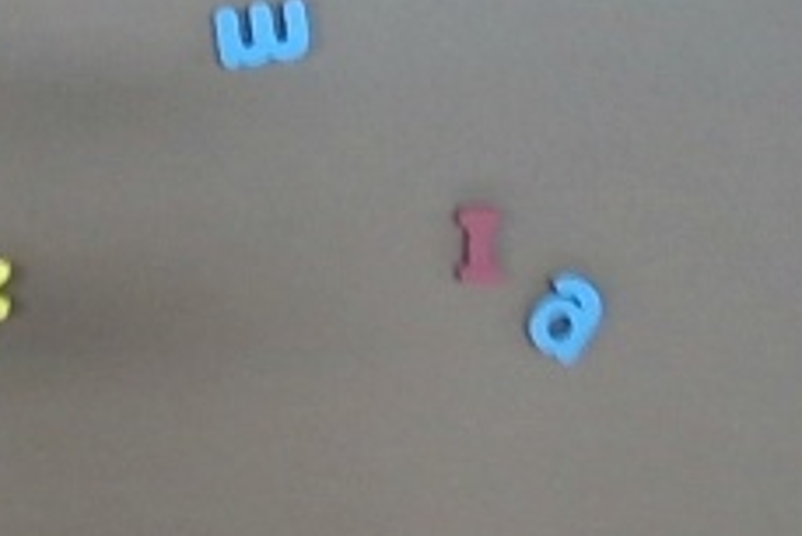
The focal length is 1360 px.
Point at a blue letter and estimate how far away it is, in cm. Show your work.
Pixel: (572, 310)
Endpoints: (543, 353), (590, 283)
Span in the image = √((590 − 543)² + (353 − 283)²) = 84 px
True span ≈ 3.5 cm
Distance from the camera = focal length × true span / span in the image = 1360 × 3.5 / 84 = 56.7 cm
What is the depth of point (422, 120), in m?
0.557
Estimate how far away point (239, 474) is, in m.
0.575
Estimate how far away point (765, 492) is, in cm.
56.9
